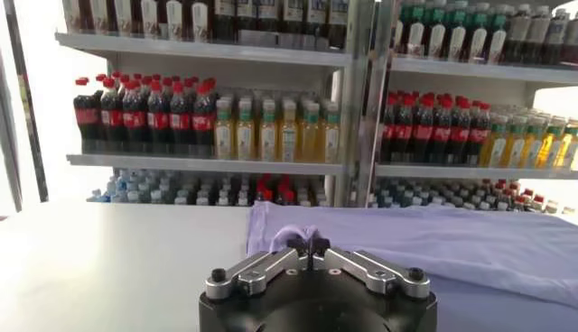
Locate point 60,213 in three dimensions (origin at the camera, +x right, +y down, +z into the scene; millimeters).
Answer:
(-320, 60, 414)

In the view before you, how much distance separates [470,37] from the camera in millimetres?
993

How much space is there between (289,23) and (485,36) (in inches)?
25.72

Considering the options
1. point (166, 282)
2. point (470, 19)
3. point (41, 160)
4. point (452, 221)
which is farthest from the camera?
point (470, 19)

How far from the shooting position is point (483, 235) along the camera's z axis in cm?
43.7

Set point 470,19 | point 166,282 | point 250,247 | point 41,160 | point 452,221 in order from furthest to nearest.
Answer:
point 470,19, point 41,160, point 452,221, point 250,247, point 166,282

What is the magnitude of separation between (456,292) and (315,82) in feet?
3.57

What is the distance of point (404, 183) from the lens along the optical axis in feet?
4.11

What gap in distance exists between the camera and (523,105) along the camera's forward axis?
140.0 centimetres

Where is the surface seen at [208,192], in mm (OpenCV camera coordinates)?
(-297, 80, 1094)

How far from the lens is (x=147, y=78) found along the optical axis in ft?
3.38

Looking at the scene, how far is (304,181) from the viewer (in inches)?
48.72

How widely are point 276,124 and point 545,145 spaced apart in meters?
0.99

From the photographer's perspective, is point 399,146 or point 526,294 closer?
point 526,294

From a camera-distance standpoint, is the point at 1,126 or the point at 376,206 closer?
the point at 376,206

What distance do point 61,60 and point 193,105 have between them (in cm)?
91.9

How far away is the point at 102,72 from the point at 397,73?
52.53 inches

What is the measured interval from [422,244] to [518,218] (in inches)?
9.08

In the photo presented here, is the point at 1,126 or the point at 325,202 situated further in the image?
the point at 1,126

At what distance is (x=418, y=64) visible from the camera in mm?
950

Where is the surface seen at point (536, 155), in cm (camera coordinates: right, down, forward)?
(91.1, -5.6, 108.4)

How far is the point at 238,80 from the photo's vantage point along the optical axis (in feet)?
4.06

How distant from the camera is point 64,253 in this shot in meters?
0.33
